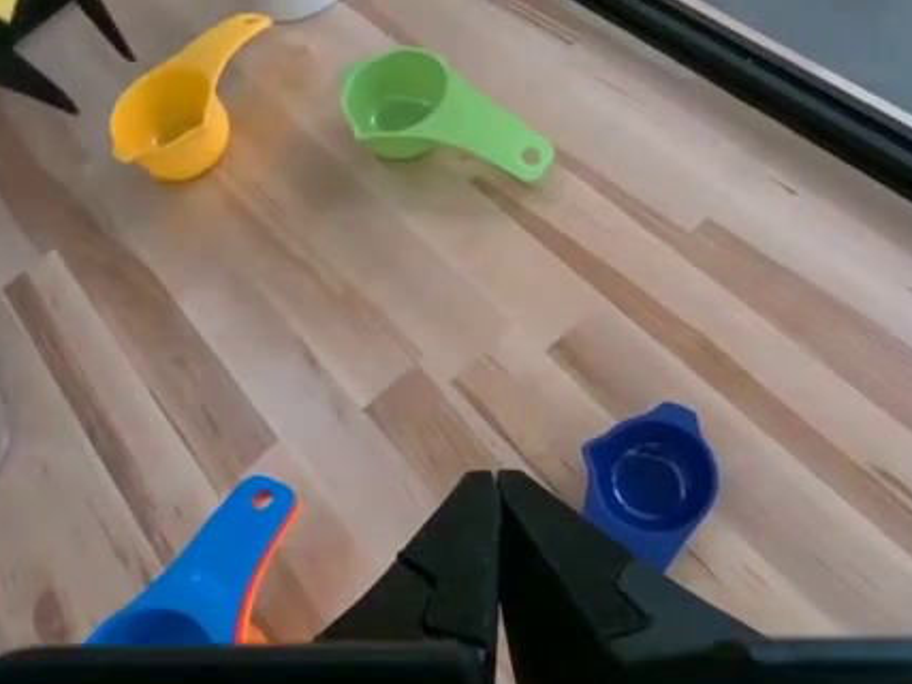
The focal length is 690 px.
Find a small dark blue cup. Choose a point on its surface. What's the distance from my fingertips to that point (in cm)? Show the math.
Where the fingertips would meet: at (502, 497), depth ≈ 10.9 cm
Small dark blue cup: at (650, 475), depth ≈ 31.2 cm
Forward = object depth − fingertip depth = 31.2 − 10.9 = 20.3 cm
Right of the fingertips ≈ 8.7 cm
Down from the fingertips ≈ 2.5 cm
Straight-line distance = √(forward² + right² + down²) = √(20.3² + 8.7² + 2.5²) = 22.2 cm
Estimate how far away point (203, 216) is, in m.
0.452
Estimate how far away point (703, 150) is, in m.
0.386
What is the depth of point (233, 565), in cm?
29.5
